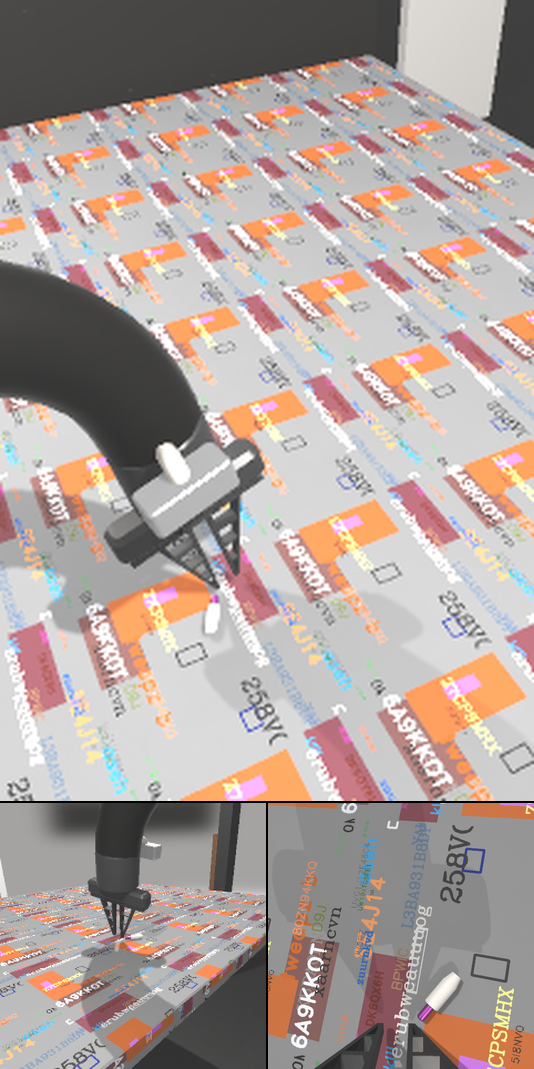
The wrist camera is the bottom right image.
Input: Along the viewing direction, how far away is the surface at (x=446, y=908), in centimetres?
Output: 16.0 centimetres
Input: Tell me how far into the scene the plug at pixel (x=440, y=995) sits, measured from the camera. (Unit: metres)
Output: 0.144 metres
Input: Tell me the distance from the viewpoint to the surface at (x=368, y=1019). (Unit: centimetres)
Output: 16.3 centimetres
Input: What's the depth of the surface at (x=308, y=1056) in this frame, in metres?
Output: 0.169 metres
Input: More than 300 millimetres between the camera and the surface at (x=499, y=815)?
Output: no
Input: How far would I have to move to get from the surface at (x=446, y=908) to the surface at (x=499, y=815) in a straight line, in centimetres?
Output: 7.0 centimetres
